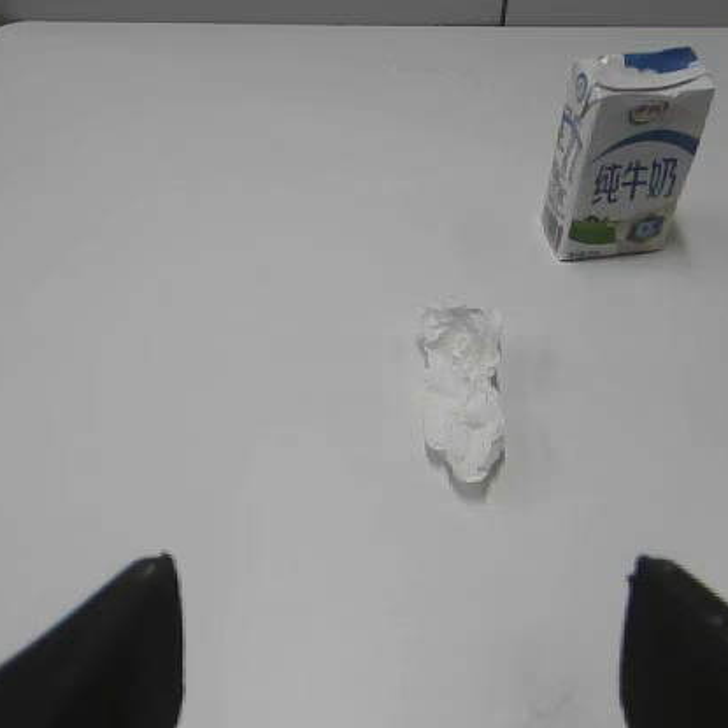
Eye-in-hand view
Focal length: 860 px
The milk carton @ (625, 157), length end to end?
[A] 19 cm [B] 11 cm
[B]

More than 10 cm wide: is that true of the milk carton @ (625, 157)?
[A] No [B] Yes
[A]

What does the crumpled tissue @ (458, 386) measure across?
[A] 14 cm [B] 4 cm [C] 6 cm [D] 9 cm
[B]

